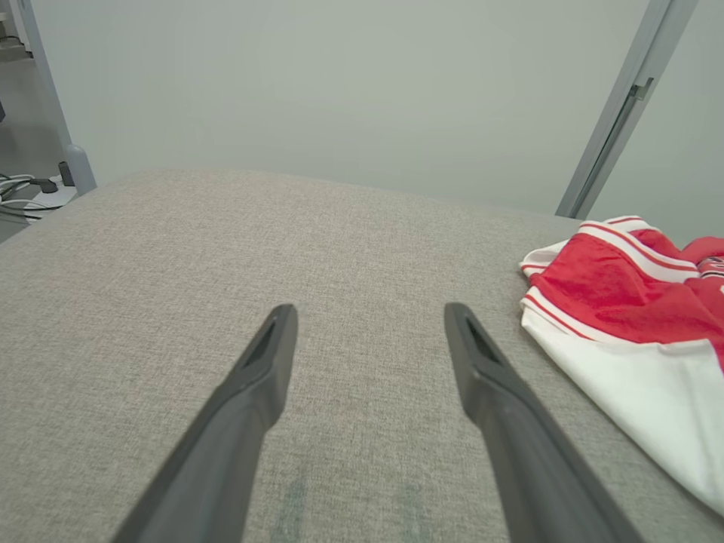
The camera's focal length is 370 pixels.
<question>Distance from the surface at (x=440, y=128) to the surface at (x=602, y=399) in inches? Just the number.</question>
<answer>22.3</answer>
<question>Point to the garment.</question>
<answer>(x=651, y=316)</answer>
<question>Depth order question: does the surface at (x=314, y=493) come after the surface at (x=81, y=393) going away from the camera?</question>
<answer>no</answer>
